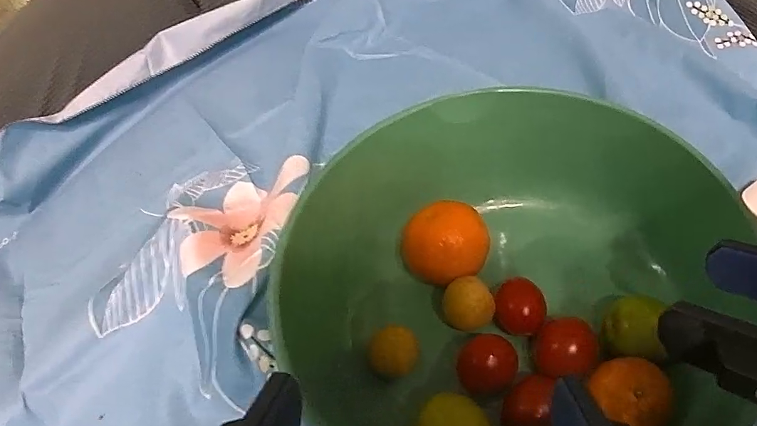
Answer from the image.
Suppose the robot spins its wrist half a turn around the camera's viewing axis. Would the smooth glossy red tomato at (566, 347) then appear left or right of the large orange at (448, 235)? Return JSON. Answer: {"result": "left"}
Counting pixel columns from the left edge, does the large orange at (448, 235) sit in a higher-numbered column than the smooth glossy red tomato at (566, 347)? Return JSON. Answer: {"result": "no"}
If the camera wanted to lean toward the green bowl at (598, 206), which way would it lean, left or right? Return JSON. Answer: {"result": "right"}
